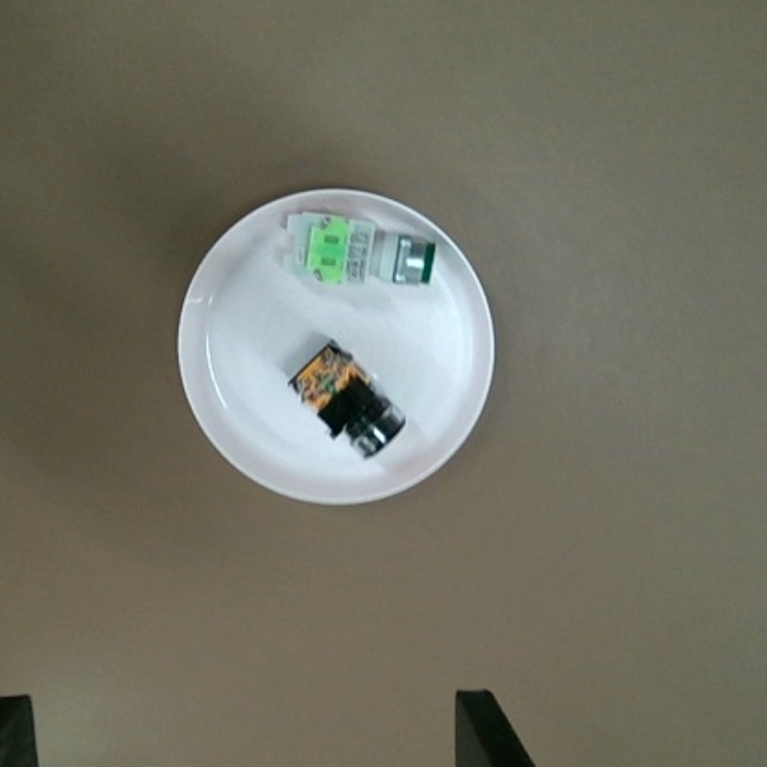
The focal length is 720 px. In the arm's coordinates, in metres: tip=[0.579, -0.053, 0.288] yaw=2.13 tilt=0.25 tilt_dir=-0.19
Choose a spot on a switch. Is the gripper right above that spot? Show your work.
Switch: at (345, 395)
Going straight down, the gripper lands at: (345, 415)
Error right in the picture: about 0.000 m
Error up in the picture: about 0.011 m
Picture right, in the arm's axes = (cos(yaw), sin(yaw)) = (cos(2.13), sin(2.13)) = (-0.531, 0.848)
Picture up, in the arm's axes = (-sin(yaw), cos(yaw)) = (-0.848, -0.531)
Move = error right * picture right + error up * picture up = 0.000 * (-0.531, 0.848) + 0.011 * (-0.848, -0.531) = (-0.009, -0.006) m
Goal = tip + move = (0.579, -0.053) + (-0.009, -0.006) = (0.570, -0.059) m
Distance to move = sqrt((-0.009)^2 + (-0.006)^2) = 0.011 m
Lined up (within 0.02 m)? 0.011 < 0.02, so yes
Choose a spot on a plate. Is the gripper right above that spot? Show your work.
Plate: at (247, 380)
Going straight down, the gripper lands at: (345, 415)
Error right in the picture: about -0.063 m
Error up in the picture: about 0.014 m
Picture right, in the arm's axes = (cos(yaw), sin(yaw)) = (cos(2.13), sin(2.13)) = (-0.531, 0.848)
Picture up, in the arm's axes = (-sin(yaw), cos(yaw)) = (-0.848, -0.531)
Move = error right * picture right + error up * picture up = -0.063 * (-0.531, 0.848) + 0.014 * (-0.848, -0.531) = (0.022, -0.061) m
Goal = tip + move = (0.579, -0.053) + (0.022, -0.061) = (0.601, -0.114) m
Distance to move = sqrt(0.022^2 + (-0.061)^2) = 0.065 m
Lined up (within 0.02 m)? 0.065 >= 0.02, so no
